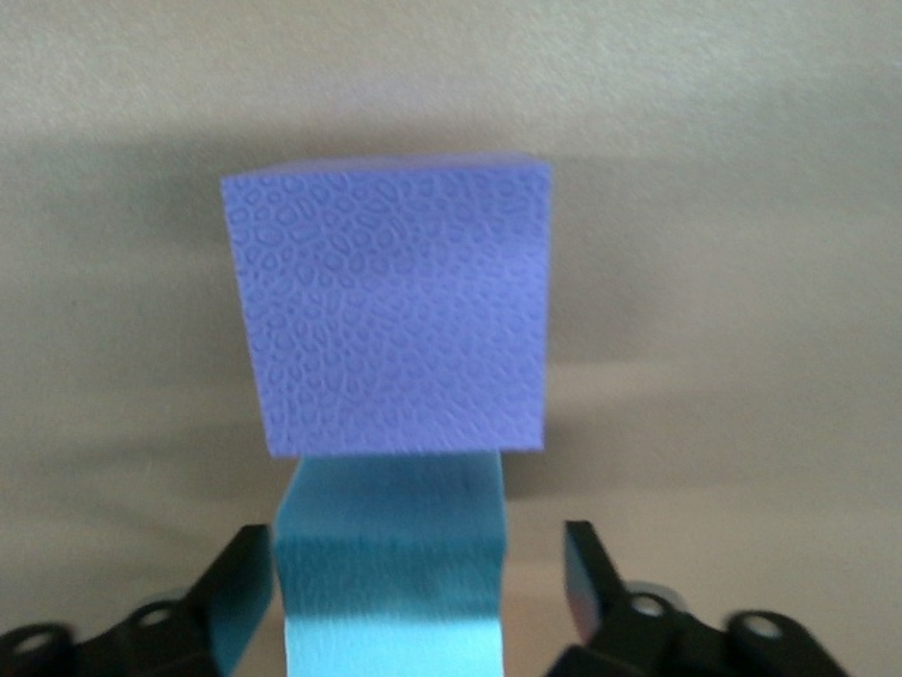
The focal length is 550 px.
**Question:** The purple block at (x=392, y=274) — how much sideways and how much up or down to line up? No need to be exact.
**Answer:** Approximately 0 cm left and 8 cm up.

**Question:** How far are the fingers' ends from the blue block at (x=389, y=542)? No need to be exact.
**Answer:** approx 4 cm

